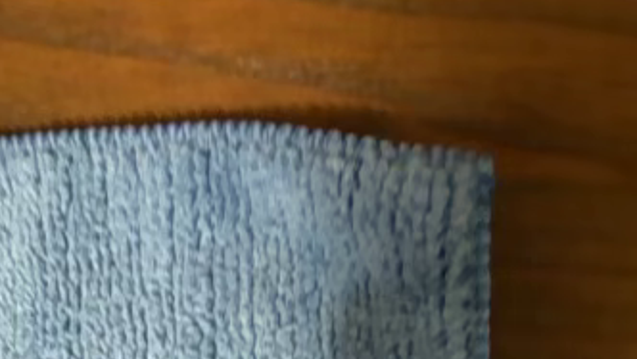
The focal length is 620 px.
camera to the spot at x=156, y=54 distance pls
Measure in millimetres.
118 millimetres
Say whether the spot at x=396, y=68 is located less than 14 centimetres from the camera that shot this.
Yes
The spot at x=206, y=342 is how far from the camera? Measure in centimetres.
11.7 centimetres
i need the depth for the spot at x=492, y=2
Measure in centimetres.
10.6 centimetres
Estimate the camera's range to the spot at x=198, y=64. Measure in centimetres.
11.6 centimetres
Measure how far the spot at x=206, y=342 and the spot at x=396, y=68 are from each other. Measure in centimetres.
6.2 centimetres
